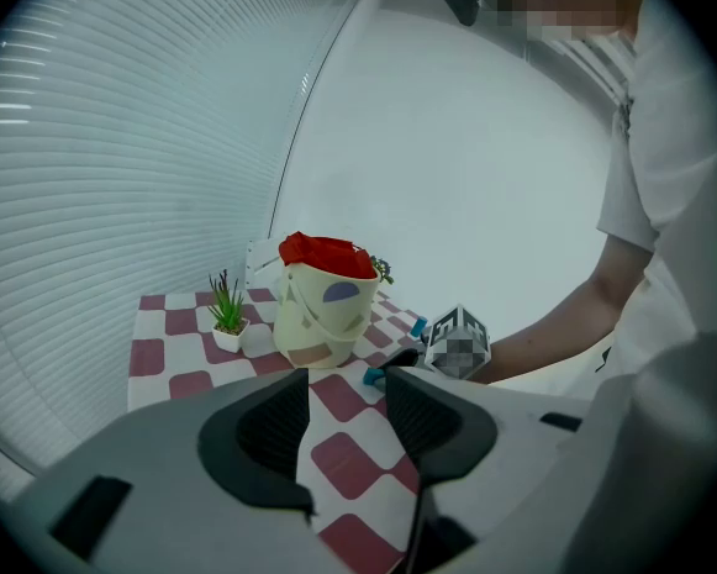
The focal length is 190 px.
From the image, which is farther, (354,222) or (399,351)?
(354,222)

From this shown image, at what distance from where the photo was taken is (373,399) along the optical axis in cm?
30.0

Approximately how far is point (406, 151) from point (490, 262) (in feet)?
2.494

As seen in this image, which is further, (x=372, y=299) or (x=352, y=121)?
(x=352, y=121)

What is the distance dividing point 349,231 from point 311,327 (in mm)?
841

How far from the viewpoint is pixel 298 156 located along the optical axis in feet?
2.499

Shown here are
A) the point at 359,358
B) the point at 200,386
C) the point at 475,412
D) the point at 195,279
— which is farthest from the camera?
the point at 195,279

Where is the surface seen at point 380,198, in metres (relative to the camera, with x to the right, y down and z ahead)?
(0.123, -0.479, 0.939)

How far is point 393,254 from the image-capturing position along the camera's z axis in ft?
3.374

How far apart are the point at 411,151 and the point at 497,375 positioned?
40.82 inches

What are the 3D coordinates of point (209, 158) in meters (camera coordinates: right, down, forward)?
(-0.403, -0.348, 0.353)

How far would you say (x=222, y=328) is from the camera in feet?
0.851

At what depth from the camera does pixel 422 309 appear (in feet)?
3.540

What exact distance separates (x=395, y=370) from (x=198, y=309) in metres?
0.431

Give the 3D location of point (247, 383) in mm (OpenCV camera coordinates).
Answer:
(-56, 50, 80)

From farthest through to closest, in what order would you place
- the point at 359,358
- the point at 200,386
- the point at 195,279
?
1. the point at 195,279
2. the point at 359,358
3. the point at 200,386

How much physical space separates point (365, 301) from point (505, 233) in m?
1.031

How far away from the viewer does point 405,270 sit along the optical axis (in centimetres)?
104.0

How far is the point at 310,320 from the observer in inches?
10.92

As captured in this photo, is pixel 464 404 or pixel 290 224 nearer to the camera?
pixel 464 404

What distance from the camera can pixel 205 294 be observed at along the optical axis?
38.1 cm

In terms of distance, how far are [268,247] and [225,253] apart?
0.199 meters

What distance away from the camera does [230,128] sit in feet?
1.196
